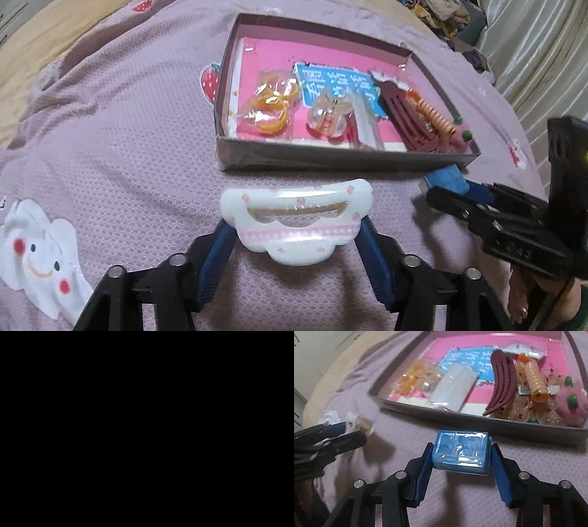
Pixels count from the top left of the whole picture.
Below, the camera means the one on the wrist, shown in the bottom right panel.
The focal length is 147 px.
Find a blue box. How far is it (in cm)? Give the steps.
Location: (461, 452)
Opposite edges: (433, 450), (490, 454)
Apparent size = sqrt((490 - 433)^2 + (454 - 450)^2) = 57 px
Physical size: about 4.3 cm
Distance from the camera = focal length * physical size / apparent size = 147 * 4.3 / 57 = 11.1 cm
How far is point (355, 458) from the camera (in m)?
0.182
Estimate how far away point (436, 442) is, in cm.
11.2
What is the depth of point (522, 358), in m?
0.164
